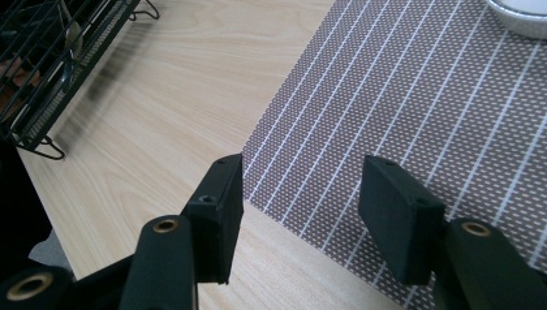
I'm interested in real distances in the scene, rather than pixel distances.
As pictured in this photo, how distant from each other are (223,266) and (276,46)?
169mm

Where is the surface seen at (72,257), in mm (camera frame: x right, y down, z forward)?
(-161, 82, 226)

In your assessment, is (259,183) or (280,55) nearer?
(259,183)

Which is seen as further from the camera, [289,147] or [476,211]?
[289,147]

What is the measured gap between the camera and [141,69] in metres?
0.302

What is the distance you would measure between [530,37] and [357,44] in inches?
3.04

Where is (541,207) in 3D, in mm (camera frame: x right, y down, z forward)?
(92, 18, 96)

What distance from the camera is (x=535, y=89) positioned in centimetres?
11.1

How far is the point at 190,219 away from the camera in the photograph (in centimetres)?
7.1

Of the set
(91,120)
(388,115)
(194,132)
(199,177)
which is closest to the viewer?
(388,115)

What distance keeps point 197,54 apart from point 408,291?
0.239 meters

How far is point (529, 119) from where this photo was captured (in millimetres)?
108

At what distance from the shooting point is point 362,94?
15.0 centimetres

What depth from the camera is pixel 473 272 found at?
5.1cm

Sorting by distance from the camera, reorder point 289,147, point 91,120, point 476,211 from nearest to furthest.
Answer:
point 476,211, point 289,147, point 91,120

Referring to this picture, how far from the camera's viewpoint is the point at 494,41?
126mm

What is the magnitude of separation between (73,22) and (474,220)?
0.395 m

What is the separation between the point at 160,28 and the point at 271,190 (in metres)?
0.266

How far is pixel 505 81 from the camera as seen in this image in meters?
0.117

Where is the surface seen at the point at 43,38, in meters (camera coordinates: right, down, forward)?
(-0.277, -0.140, 0.339)

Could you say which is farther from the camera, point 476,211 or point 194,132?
point 194,132

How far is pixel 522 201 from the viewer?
0.325 feet

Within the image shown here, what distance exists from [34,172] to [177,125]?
9.43 inches
